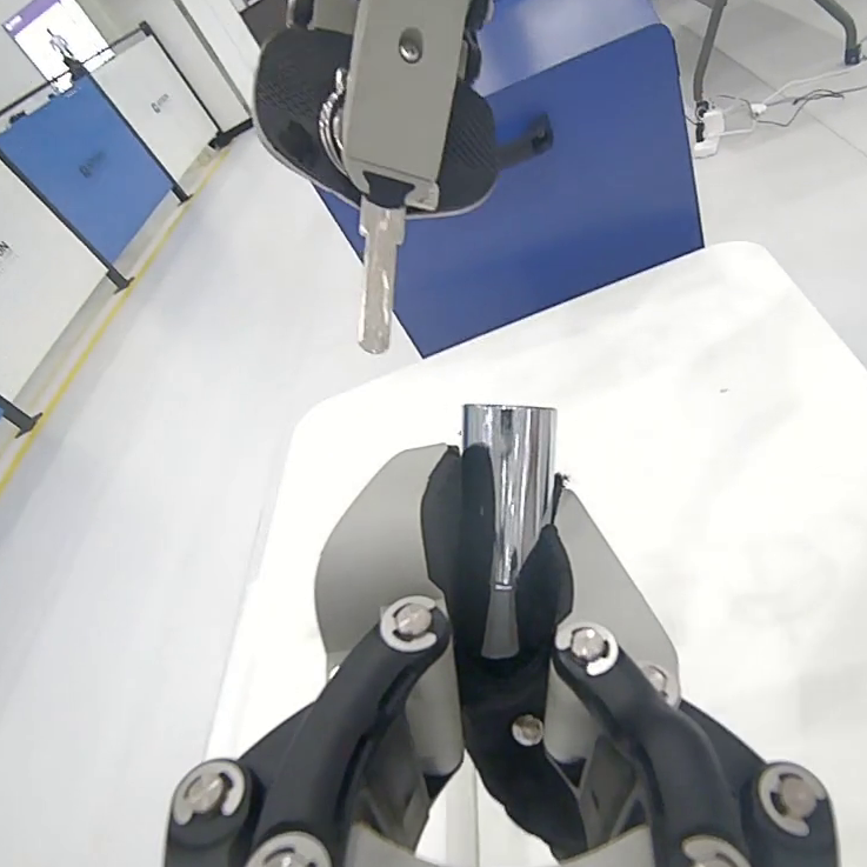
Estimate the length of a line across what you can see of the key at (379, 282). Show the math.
Real size ≈ 3.3 cm
Edge pixels: (379, 354), (381, 208)
Size in the image = √((381 − 379)² + (354 − 208)²) = 146 px
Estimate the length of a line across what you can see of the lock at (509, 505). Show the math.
Real size ≈ 4.8 cm
Edge pixels: (509, 405), (509, 654)
Size in the image = 654 − 405 = 249 px
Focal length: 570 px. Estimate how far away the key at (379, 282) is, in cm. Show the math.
Depth = focal length × real size ÷ size in the image = 570 × 3.3 ÷ 146 = 12.9 cm
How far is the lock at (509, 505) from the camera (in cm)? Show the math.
Depth = focal length × real size ÷ size in the image = 570 × 4.8 ÷ 249 = 11.0 cm
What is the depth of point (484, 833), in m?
0.350
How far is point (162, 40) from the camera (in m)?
4.620
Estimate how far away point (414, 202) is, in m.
0.129
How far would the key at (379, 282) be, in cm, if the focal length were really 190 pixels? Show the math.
Depth = focal length × real size ÷ size in the image = 190 × 3.3 ÷ 146 = 4.3 cm
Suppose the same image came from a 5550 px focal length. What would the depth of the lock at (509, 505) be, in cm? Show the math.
Depth = focal length × real size ÷ size in the image = 5550 × 4.8 ÷ 249 = 107.0 cm
